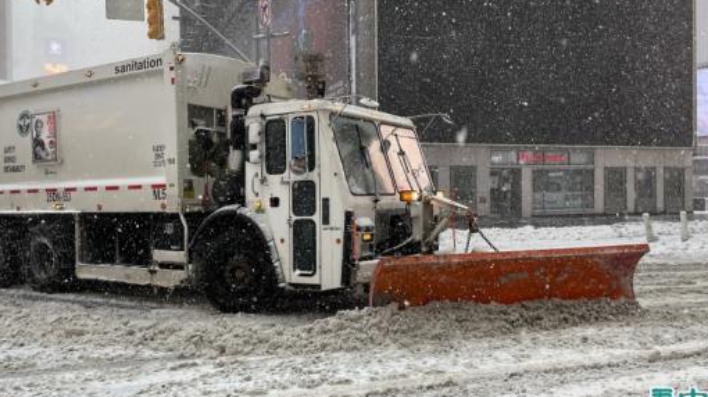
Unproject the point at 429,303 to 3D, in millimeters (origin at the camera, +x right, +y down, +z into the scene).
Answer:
(733, 1016, 7164)

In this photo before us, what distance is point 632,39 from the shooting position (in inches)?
1300

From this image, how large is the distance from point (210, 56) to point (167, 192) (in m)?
1.90

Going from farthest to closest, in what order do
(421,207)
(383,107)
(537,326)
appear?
(383,107), (421,207), (537,326)

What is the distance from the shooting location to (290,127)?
323 inches

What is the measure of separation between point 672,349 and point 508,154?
84.5 feet

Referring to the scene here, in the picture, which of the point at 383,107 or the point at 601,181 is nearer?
the point at 383,107

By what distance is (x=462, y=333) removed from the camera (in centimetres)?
685

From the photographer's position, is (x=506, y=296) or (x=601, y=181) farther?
(x=601, y=181)

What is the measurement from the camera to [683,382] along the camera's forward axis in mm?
5268

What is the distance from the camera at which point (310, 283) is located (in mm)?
7954

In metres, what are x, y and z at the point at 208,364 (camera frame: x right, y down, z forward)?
(-1.20, 1.37, 6.09)

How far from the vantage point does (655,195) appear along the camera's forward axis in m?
34.8

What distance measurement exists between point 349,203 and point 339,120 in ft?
3.52

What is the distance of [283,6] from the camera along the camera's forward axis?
36.6 m

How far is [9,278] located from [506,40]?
23.6 m

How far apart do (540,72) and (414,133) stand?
902 inches

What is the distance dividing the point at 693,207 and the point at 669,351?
3474cm

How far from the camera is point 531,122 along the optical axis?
31.3 metres

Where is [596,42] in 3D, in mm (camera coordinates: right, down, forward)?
(10448, -6735, 32087)

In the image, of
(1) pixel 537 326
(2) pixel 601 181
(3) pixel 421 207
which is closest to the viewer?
(1) pixel 537 326

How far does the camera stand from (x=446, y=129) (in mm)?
30082

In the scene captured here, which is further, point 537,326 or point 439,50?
point 439,50
